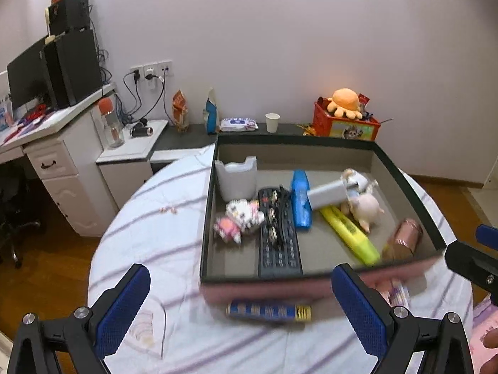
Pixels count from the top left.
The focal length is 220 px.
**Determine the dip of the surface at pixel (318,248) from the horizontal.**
1 degree

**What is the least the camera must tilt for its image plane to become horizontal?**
50 degrees

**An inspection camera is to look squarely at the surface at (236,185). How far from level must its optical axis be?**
19 degrees

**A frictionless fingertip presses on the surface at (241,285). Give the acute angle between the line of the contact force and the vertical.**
81 degrees

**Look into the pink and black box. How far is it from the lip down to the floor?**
5.2 cm

